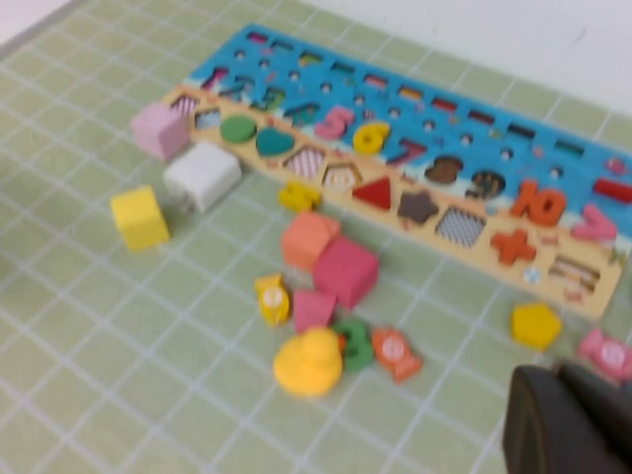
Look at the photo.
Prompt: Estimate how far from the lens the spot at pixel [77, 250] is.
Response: Approximately 499 mm.

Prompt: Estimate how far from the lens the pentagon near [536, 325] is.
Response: Approximately 426 mm.

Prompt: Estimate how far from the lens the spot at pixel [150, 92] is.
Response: Approximately 598 mm.

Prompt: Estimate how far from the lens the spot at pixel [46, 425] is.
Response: Approximately 421 mm.

